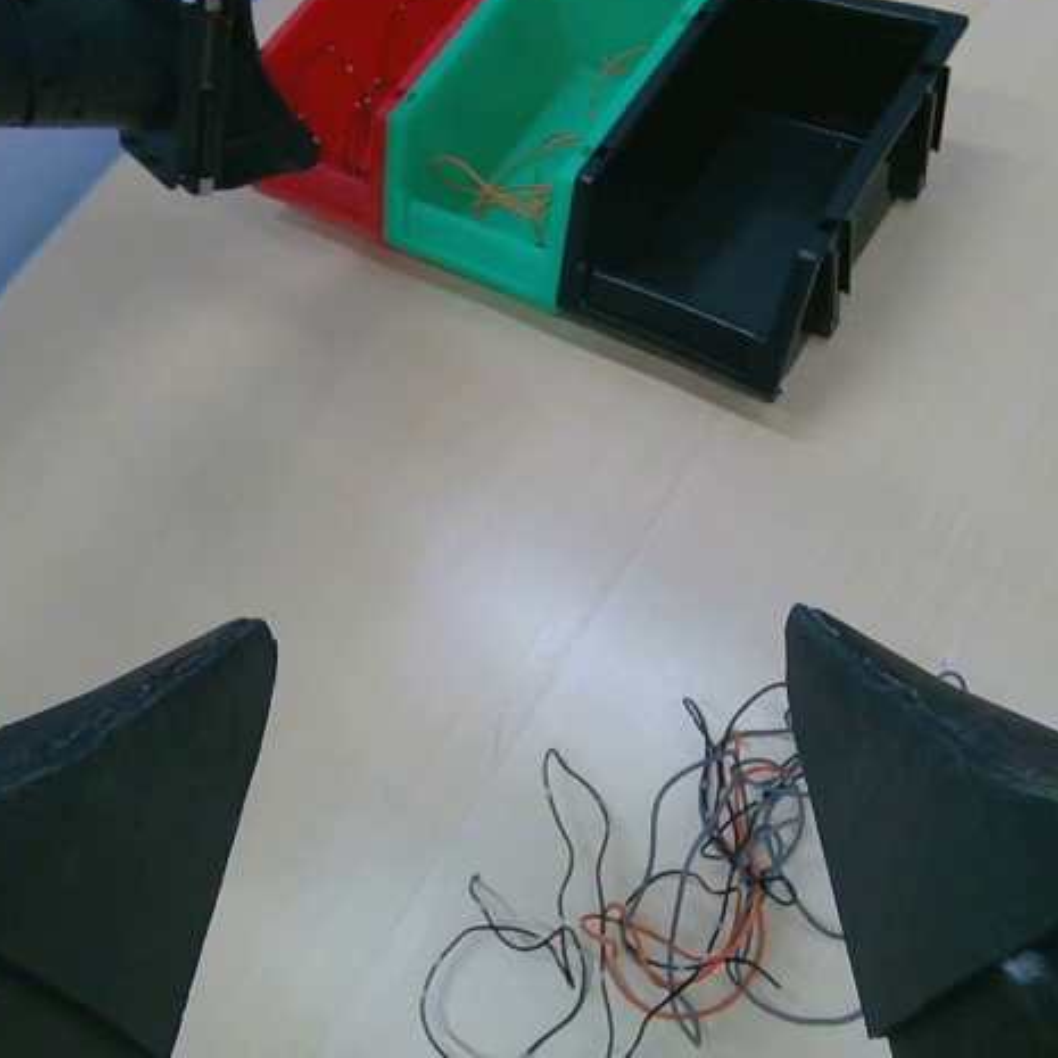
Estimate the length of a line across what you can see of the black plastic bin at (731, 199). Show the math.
True size ≈ 12.9 cm
Edges: (631, 103), (883, 214)
Size in the image = √((883 - 631)² + (214 - 103)²) = 275 px
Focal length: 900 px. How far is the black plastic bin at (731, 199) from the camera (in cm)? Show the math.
Depth = focal length · true size / size in the image = 900 · 12.9 / 275 = 42.2 cm
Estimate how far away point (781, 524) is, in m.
0.395
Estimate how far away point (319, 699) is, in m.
0.422
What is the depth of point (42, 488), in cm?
52.5
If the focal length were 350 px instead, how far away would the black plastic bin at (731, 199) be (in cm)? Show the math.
Depth = focal length · true size / size in the image = 350 · 12.9 / 275 = 16.4 cm
